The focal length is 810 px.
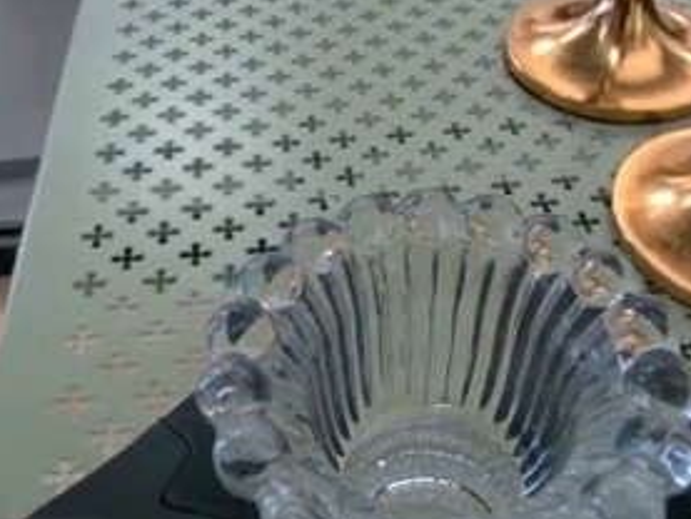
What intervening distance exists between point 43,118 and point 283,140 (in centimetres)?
176.9

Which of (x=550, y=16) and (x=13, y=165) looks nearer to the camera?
(x=550, y=16)

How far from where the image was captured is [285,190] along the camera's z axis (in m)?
0.210

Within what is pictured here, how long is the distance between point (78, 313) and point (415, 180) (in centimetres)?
9.0

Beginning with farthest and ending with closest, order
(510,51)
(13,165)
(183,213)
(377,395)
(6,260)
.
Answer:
(13,165)
(6,260)
(510,51)
(183,213)
(377,395)

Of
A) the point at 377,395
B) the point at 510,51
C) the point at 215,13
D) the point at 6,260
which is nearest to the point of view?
the point at 377,395

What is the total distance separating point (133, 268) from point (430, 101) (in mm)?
99

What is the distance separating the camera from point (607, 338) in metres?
0.084

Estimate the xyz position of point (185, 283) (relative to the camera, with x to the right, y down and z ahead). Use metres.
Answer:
(-0.037, 0.005, 0.188)

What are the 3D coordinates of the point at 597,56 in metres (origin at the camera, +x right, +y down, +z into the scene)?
(0.074, -0.060, 0.236)

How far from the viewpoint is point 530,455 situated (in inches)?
3.84

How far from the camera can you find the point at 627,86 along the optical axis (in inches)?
9.09

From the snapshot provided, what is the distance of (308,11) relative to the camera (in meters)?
0.268

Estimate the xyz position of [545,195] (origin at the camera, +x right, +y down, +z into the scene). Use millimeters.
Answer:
(52, -17, 210)

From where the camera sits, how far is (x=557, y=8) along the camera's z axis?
0.831 ft

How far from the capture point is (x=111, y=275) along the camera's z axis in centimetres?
18.9

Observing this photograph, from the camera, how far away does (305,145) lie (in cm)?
22.2

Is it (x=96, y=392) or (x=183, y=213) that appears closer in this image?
(x=96, y=392)

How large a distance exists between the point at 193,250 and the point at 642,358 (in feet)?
0.442

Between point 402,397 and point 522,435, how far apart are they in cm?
1.5

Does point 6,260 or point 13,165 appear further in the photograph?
point 13,165

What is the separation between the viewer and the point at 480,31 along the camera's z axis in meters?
0.261
